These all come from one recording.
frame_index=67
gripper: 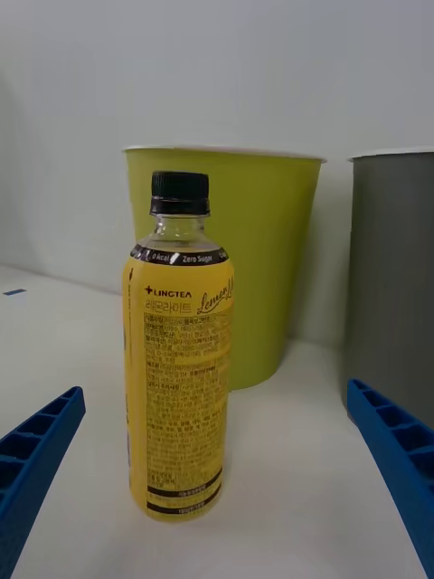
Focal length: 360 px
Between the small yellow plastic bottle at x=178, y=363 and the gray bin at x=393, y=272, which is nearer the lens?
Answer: small yellow plastic bottle
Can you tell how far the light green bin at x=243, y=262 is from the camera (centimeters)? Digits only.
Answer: 31.3
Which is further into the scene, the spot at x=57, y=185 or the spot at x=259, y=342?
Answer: spot at x=57, y=185
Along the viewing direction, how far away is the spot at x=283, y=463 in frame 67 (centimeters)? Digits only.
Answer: 26.9
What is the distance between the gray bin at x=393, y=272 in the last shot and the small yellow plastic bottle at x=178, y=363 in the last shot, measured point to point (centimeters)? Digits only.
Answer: 16.6
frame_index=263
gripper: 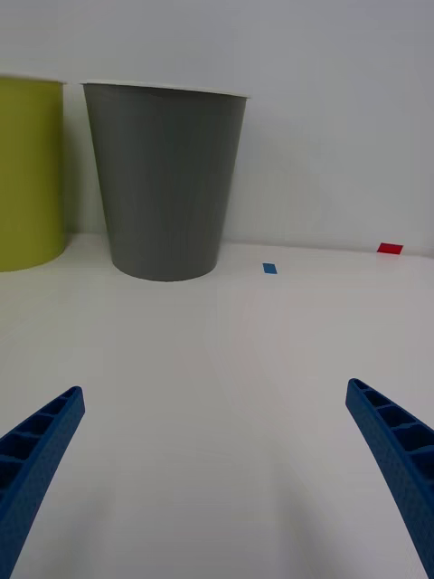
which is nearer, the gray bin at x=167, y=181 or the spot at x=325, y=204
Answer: gray bin at x=167, y=181
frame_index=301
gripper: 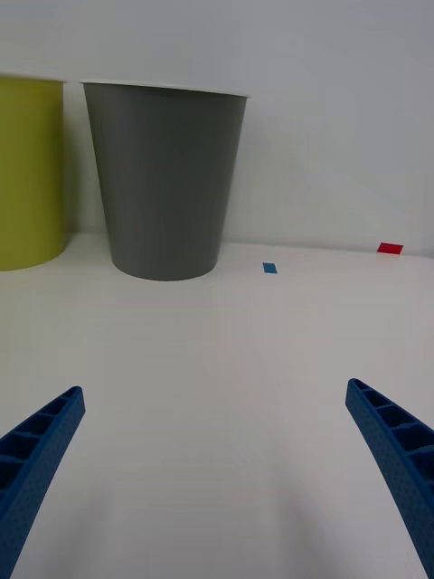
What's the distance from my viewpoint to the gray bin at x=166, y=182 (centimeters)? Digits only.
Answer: 40.4
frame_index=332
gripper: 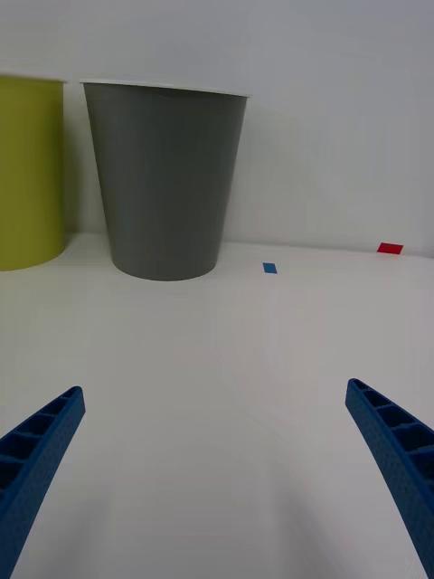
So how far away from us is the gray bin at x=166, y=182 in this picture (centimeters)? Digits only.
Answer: 40.4
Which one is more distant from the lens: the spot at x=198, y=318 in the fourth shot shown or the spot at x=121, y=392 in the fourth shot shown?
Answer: spot at x=198, y=318 in the fourth shot shown
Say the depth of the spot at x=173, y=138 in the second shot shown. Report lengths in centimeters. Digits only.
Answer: 37.9
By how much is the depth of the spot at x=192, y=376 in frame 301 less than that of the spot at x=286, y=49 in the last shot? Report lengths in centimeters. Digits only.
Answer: 18.0
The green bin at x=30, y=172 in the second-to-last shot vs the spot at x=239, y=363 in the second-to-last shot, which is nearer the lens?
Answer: spot at x=239, y=363 in the second-to-last shot
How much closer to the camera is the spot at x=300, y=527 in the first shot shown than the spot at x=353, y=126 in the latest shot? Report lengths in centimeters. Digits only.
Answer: 32.9
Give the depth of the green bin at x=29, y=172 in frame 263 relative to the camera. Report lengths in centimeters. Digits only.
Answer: 42.5
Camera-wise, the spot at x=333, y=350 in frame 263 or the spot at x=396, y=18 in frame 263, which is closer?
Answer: spot at x=333, y=350 in frame 263
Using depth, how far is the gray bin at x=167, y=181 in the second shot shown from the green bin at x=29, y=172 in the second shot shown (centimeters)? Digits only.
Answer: 17.3
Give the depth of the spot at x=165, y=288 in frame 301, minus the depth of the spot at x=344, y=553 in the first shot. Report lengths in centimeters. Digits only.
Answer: 25.5
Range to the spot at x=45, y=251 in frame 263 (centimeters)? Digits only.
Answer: 48.9
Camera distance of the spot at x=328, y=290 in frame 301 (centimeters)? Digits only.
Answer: 49.0
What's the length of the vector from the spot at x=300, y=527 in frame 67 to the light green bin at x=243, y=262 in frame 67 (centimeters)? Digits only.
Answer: 19.8
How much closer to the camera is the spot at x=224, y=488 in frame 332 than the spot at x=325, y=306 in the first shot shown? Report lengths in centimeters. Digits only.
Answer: 23.4
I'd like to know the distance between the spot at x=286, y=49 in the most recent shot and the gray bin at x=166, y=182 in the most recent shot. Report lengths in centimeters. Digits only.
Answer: 28.1
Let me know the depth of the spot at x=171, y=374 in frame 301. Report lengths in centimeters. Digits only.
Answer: 31.4
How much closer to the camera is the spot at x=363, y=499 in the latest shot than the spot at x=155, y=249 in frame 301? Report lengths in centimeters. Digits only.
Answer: 22.4
